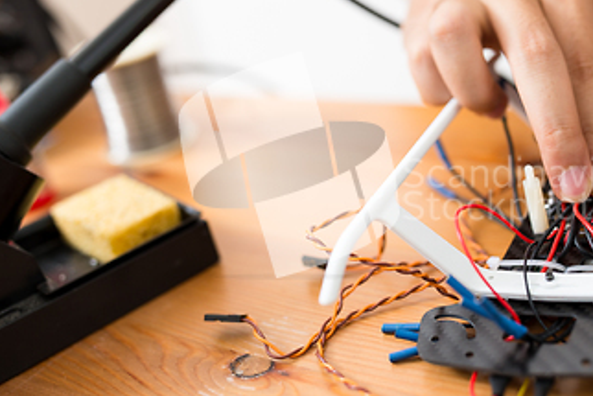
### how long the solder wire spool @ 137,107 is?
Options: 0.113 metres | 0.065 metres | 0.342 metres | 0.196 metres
0.065 metres

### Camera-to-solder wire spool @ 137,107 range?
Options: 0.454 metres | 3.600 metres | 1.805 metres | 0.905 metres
0.454 metres

